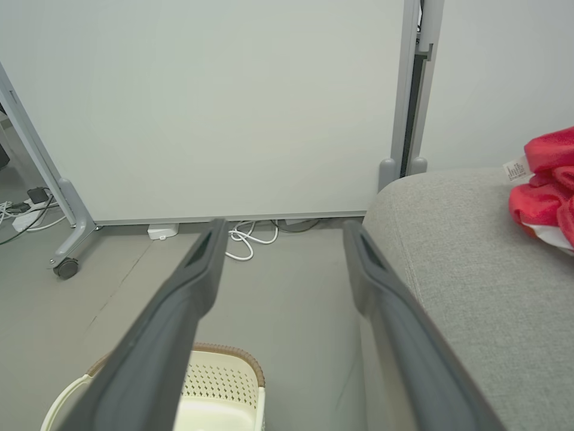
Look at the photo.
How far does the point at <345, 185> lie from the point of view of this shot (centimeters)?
~80.1 centimetres
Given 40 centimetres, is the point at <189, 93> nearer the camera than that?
no
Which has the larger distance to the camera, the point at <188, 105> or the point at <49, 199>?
the point at <49, 199>
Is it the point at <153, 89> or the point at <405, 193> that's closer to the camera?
the point at <405, 193>
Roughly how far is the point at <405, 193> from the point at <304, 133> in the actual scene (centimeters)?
~36.3 centimetres
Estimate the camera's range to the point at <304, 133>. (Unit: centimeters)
~72.4 centimetres
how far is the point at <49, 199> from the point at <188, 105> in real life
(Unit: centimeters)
~99.9 centimetres
